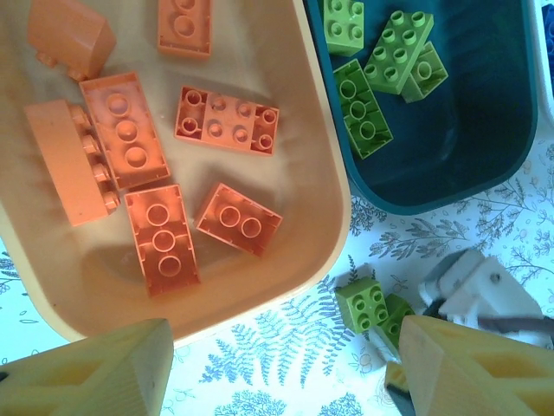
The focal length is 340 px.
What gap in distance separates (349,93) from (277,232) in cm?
11.1

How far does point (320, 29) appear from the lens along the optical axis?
18.0 cm

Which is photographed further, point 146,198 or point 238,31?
point 238,31

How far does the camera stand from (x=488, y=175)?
0.772ft

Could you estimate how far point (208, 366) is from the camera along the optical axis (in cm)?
24.0

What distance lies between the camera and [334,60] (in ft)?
0.82

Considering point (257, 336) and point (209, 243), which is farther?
point (257, 336)

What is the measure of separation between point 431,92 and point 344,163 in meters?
0.15

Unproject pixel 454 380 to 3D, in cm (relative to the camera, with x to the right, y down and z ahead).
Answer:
(3.5, 3.4, 6.6)

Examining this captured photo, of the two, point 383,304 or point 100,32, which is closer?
point 100,32

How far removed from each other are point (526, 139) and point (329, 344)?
8.41 inches

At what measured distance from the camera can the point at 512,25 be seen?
23.7 cm

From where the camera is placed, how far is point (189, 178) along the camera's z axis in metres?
0.22

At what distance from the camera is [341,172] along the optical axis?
0.623 ft

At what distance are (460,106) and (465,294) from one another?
0.17m

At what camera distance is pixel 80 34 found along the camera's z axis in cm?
17.2

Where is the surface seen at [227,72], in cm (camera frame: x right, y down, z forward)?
(-3.5, -9.1, 22.5)
